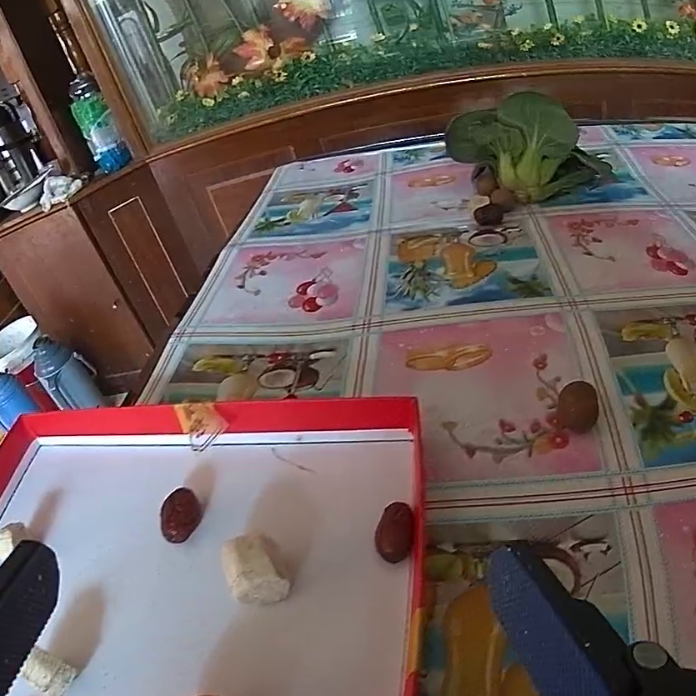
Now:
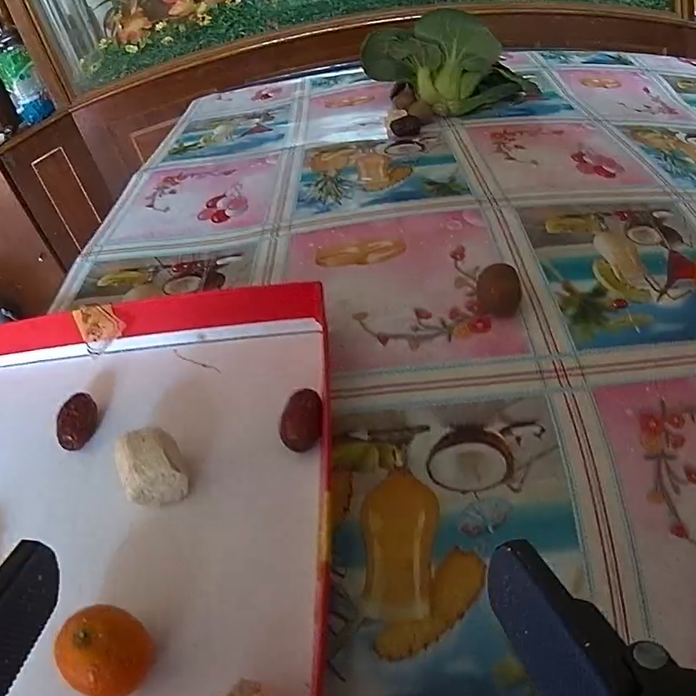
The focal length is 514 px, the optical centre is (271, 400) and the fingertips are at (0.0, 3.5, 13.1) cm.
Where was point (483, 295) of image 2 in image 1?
[564, 413]
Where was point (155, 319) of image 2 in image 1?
[255, 419]
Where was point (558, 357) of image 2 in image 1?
[628, 474]
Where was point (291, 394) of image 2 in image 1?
[386, 507]
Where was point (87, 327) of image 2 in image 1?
[190, 424]
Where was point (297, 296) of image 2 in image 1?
[393, 408]
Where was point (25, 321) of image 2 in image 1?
[122, 400]
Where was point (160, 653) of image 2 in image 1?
out of view
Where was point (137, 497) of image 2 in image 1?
[242, 597]
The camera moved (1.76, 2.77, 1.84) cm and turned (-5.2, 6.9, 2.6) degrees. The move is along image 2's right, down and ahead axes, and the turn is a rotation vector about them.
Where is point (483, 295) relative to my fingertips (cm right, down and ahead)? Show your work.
Match in image 1: (564, 413)
Lens distortion: too large to triangulate
Estimated depth ≈ 22.0 cm
Right of the camera ≈ 9.8 cm
Down from the camera ≈ -4.8 cm
Offset = (right, down, depth) − fingertips = (9.8, -4.8, 22.0) − (0.0, 3.5, 13.1) = (9.8, -8.3, 8.9) cm
Would closing now pinch that exact spot? no
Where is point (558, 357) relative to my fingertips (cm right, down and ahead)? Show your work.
Match in image 1: (628, 474)
Lens distortion: too large to triangulate
Estimated depth ≈ 20.2 cm
Right of the camera ≈ 12.8 cm
Down from the camera ≈ -1.9 cm
Offset = (right, down, depth) − fingertips = (12.8, -1.9, 20.2) − (0.0, 3.5, 13.1) = (12.8, -5.4, 7.1) cm
Would closing now pinch that exact spot? no
